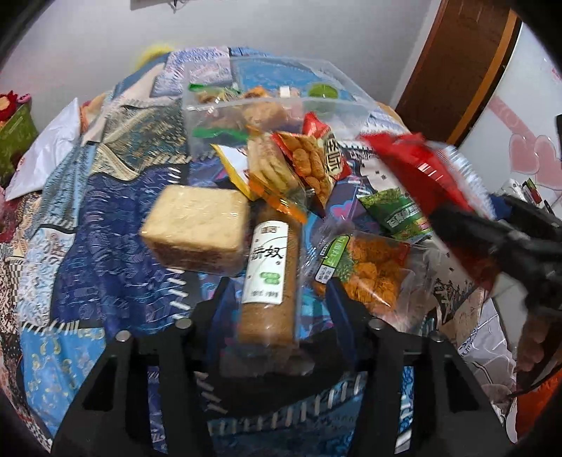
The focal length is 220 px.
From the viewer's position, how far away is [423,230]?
18.2cm

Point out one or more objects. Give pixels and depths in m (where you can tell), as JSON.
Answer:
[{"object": "round-cracker pack", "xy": [272, 168], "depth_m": 0.137}, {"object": "clear plastic bin", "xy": [273, 101]}, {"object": "green packet", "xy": [397, 210], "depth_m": 0.191}, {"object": "wrapped cracker block", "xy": [196, 228], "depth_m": 0.135}, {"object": "orange-red snack bag", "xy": [316, 158], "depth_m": 0.171}, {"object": "long brown biscuit roll", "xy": [268, 274], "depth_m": 0.126}]

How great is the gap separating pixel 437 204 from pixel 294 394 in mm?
139

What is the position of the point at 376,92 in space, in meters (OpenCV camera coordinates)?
(0.912, -1.280, 1.628)

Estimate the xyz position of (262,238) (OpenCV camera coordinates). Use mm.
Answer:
(-13, 8, 145)

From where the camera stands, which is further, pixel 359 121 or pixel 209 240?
pixel 359 121

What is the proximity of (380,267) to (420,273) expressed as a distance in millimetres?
47

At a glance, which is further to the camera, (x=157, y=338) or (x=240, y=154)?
(x=240, y=154)

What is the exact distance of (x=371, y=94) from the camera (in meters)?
1.624

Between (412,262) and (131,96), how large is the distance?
50.1cm

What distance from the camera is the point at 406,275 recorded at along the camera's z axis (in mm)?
151

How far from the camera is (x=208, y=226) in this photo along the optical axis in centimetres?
13.7

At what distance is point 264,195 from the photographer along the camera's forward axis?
0.457 feet

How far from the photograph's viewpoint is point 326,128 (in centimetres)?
18.9

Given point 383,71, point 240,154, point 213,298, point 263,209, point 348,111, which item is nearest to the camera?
point 213,298

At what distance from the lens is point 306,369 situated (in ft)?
0.385

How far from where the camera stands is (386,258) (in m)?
0.155

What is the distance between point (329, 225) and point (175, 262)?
0.431 ft
